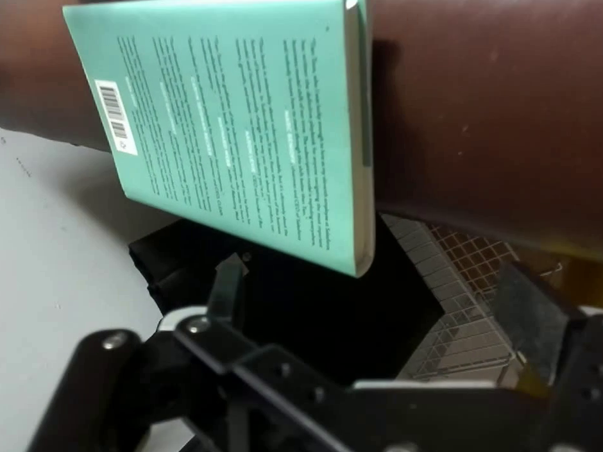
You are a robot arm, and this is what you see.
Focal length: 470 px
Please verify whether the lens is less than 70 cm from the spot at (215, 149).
yes
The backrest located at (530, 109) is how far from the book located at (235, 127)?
Straight line: 15.9 cm.
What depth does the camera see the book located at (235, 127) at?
Close to 28.7 cm.
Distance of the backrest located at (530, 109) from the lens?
Somewhere near 21.8 cm.
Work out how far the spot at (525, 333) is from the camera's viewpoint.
Its depth is about 14.4 cm.
